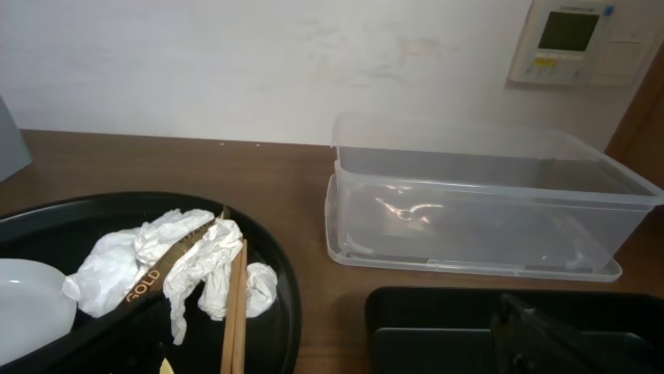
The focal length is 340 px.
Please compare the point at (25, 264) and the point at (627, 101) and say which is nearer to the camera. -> the point at (25, 264)
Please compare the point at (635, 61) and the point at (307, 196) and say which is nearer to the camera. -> the point at (307, 196)
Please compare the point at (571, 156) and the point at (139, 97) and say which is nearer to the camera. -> the point at (571, 156)
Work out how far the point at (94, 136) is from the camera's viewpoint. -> approx. 23.6 inches
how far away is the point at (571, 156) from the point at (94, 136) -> approx. 29.9 inches
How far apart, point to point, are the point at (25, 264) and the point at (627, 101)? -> approx. 36.5 inches
